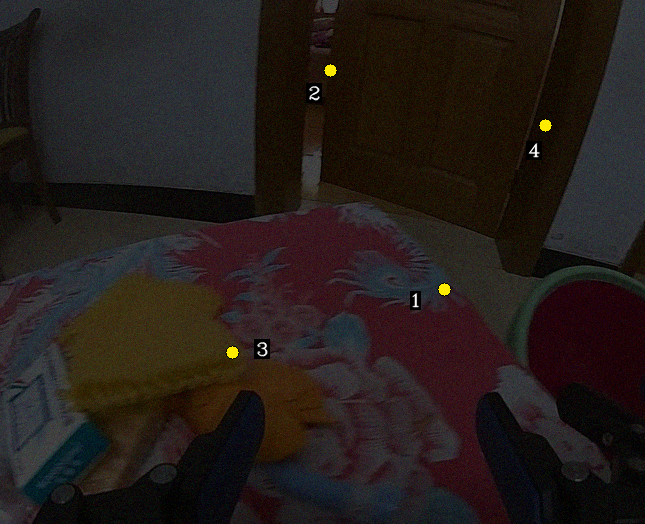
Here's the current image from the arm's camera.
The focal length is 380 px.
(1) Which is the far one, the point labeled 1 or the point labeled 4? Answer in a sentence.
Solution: Ranking the point labeled 1 and the point labeled 4 by depth, the farther comes out as the point labeled 4.
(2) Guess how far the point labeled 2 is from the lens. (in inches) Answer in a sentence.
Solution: The camera's distance to the point labeled 2 comes out to 54.3 inches.
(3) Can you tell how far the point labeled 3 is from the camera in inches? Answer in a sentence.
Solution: The range from the camera to the point labeled 3 is 5.9 inches.
